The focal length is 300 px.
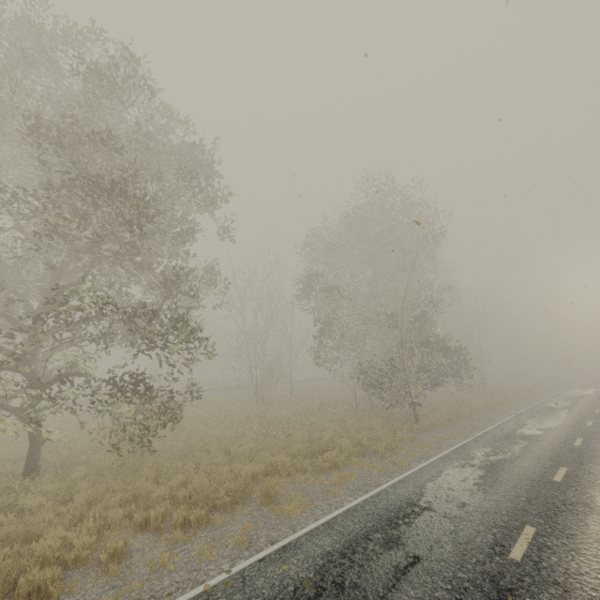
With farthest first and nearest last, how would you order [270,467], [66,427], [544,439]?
[66,427]
[544,439]
[270,467]

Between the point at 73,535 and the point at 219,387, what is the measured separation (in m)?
31.0

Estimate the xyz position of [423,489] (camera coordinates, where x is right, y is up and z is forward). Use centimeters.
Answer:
(355, -547, 864)

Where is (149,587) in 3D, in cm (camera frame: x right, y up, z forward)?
(-272, -520, 543)

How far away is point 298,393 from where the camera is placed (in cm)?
3195

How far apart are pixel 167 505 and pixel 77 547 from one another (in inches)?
75.1

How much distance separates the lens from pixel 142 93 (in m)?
8.57

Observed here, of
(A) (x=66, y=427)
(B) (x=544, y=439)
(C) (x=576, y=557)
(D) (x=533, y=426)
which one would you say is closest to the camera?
(C) (x=576, y=557)

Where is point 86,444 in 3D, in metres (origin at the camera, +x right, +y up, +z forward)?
(-10.40, -7.06, 14.63)

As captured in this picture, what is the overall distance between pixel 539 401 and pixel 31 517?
103ft

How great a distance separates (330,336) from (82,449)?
14.8 meters

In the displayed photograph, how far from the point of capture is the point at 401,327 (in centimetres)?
1762

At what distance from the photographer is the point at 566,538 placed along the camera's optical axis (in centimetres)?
612

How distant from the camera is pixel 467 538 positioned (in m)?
6.20

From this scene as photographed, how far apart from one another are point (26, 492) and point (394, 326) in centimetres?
1762

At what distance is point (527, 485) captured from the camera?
865 cm

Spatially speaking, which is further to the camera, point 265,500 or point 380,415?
point 380,415

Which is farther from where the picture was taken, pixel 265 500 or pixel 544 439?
pixel 544 439

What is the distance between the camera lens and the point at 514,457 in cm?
1098

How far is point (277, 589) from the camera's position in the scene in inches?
198

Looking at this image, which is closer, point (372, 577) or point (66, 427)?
point (372, 577)

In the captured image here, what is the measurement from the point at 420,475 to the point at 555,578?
484cm

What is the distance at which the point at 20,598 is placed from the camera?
5.16 meters
